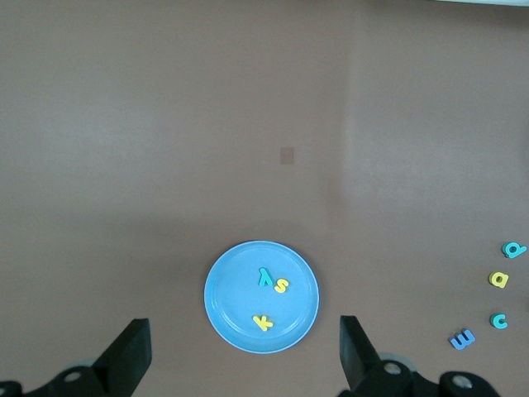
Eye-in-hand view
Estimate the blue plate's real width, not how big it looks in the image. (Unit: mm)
About 199 millimetres, judging by the image.
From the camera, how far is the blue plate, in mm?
Roughly 568 millimetres from the viewpoint.
